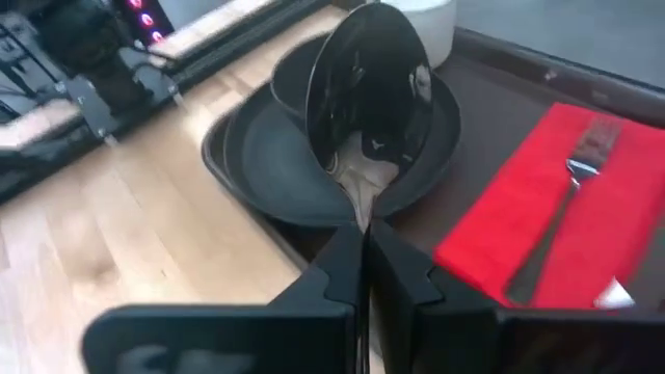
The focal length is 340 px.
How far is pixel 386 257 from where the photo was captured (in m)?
0.08

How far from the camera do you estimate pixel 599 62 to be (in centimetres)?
39.8

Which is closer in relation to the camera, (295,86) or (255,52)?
(295,86)

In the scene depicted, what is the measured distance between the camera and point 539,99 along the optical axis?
0.37 metres

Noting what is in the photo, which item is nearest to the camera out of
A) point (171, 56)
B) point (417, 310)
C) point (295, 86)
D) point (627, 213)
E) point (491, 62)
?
point (417, 310)

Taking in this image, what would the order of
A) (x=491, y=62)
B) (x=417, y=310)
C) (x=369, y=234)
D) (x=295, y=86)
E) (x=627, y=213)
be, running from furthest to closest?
(x=491, y=62) → (x=295, y=86) → (x=627, y=213) → (x=369, y=234) → (x=417, y=310)

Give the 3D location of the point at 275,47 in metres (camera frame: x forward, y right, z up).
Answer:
(0.537, -0.090, 0.223)

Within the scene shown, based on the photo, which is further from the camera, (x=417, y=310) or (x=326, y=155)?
(x=326, y=155)

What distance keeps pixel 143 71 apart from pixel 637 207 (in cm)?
59.0

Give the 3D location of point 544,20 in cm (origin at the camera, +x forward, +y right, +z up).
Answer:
(47.2, 30.2, 23.6)

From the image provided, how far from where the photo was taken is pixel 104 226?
1.218 ft

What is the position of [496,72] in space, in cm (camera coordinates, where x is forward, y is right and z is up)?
(41.3, 20.2, 14.1)

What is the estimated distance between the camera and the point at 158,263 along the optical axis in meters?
0.33

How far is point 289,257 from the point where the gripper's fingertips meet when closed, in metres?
0.21

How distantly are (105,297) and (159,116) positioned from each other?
10.29 inches

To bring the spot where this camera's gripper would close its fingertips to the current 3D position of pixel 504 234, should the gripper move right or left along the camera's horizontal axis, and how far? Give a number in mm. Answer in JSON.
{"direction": "right", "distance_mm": 132}

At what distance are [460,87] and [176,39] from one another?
0.49 m

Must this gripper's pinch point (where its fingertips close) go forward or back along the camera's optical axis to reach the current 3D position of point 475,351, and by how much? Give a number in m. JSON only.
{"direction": "back", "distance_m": 0.068}

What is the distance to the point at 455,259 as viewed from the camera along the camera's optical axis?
267 mm

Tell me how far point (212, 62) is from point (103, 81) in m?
0.15

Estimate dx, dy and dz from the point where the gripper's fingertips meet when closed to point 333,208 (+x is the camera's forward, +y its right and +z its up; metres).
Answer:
(0.211, -0.010, -0.002)

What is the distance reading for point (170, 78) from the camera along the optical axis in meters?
0.49

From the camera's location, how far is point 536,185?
0.992 ft

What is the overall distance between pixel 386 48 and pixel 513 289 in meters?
0.22

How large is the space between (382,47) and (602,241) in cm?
25.5

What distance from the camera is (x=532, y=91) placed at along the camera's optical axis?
1.253 feet
